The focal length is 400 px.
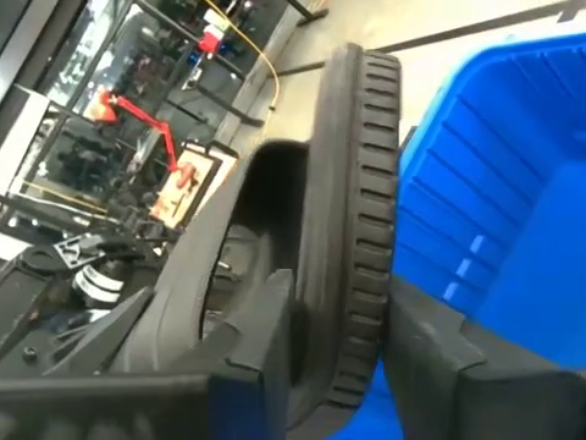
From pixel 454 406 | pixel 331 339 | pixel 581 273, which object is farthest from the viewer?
pixel 581 273

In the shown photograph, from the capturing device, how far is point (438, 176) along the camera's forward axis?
1.377 ft

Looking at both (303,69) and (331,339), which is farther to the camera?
(303,69)

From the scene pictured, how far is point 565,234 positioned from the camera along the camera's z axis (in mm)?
437

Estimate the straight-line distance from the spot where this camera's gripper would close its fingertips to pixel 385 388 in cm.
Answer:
38.9

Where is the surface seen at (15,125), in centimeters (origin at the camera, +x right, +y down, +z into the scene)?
(-300.9, -102.7, 435.0)

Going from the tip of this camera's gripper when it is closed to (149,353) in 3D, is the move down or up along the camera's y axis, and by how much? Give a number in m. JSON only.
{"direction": "down", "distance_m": 0.028}

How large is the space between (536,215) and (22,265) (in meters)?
0.548

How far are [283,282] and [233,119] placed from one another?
16.590 feet

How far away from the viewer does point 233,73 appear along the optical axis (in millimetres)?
4921

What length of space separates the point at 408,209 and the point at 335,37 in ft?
12.631

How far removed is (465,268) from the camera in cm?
45.6

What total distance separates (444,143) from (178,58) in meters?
4.860

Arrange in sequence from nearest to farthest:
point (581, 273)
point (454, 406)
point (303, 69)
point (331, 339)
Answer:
point (454, 406) < point (331, 339) < point (581, 273) < point (303, 69)

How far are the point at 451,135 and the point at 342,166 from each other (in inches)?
14.46

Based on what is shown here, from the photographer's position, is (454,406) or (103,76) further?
(103,76)

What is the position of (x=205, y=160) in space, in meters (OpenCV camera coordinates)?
(-0.437, -0.299, 2.019)

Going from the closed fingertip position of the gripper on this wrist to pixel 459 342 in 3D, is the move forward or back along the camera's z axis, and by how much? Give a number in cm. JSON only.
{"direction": "back", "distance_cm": 4.3}

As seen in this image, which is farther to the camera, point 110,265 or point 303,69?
point 303,69

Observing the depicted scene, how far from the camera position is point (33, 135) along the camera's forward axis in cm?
443.0

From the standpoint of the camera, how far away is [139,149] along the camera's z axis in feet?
10.066

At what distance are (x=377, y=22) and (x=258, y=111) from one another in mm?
1846

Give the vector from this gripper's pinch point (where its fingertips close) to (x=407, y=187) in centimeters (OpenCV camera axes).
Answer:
(10.5, -5.2, 30.1)

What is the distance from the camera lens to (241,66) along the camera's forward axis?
4.920m

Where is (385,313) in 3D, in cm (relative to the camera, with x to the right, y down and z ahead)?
(2.1, 2.1, 9.0)

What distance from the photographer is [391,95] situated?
0.101m

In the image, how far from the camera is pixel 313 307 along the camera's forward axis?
90 millimetres
